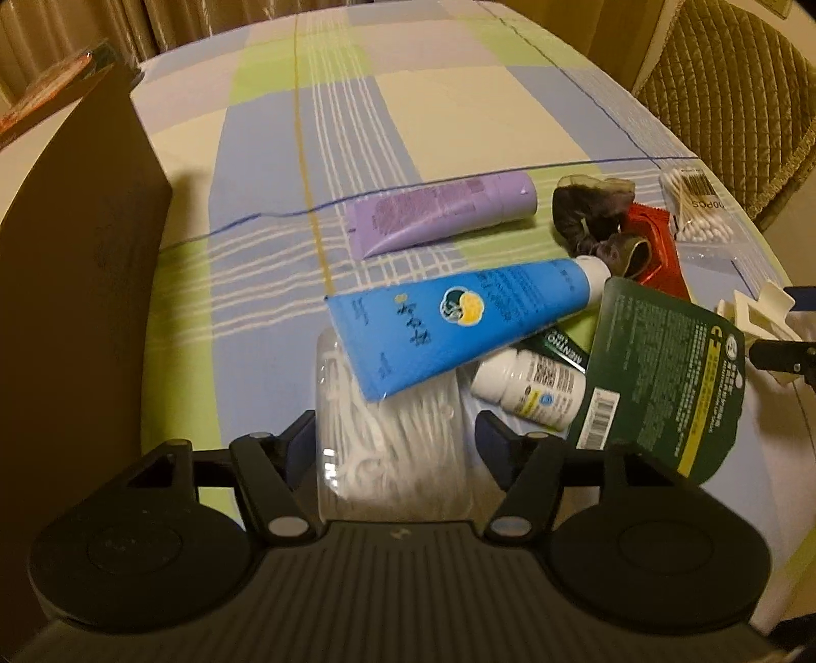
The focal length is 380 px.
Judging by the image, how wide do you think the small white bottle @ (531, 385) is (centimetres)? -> The small white bottle @ (531, 385): about 2.7 centimetres.
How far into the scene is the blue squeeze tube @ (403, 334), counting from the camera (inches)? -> The blue squeeze tube @ (403, 334) sits about 5.4 inches away.
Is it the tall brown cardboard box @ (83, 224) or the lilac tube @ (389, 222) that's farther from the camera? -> The lilac tube.
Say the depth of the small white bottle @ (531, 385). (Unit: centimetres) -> Somewhere near 14.7 centimetres.
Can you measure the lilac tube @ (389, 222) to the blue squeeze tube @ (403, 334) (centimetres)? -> Looks like 9.3 centimetres.
